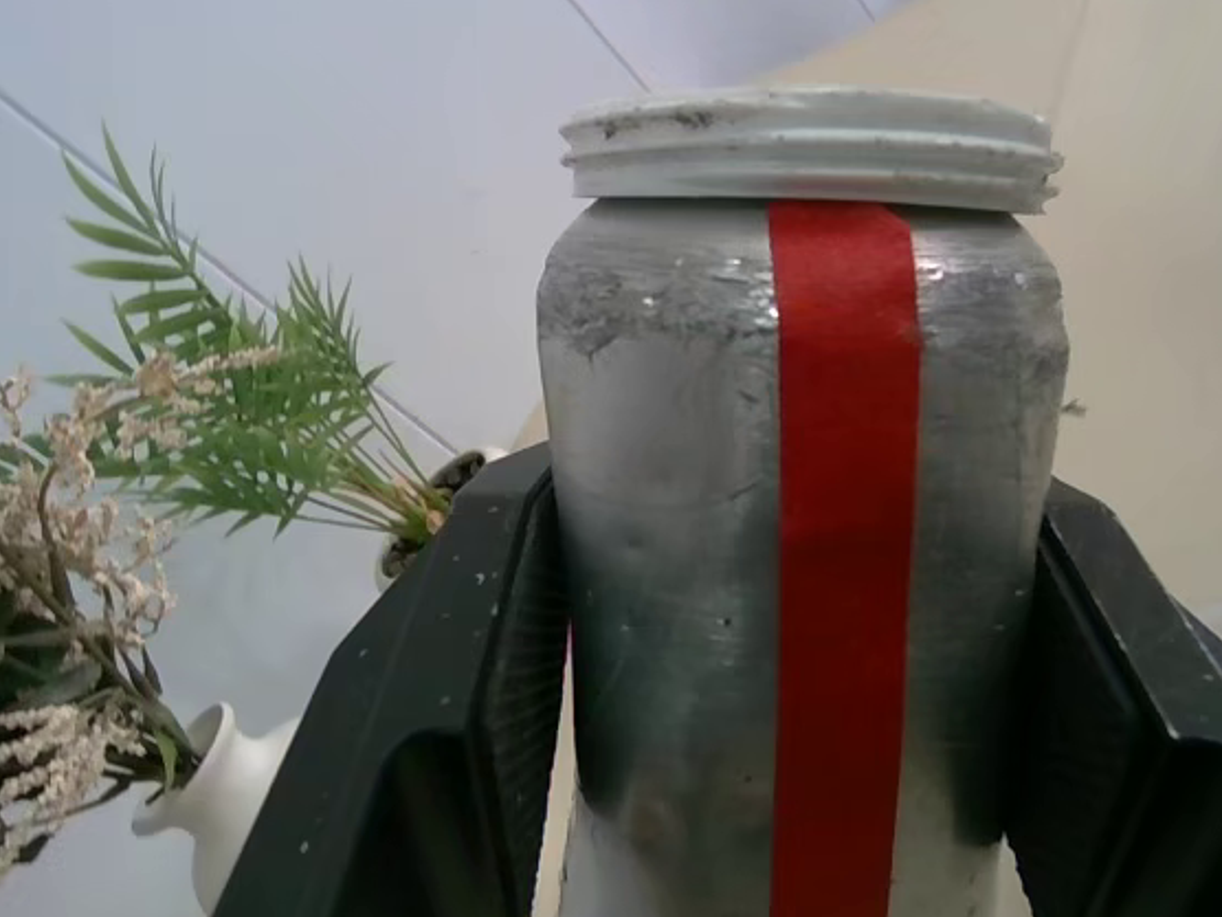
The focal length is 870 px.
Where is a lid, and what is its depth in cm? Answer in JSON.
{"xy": [834, 144], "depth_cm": 6.3}
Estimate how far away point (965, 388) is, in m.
0.06
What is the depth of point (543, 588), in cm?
7.7
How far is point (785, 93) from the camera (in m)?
0.06
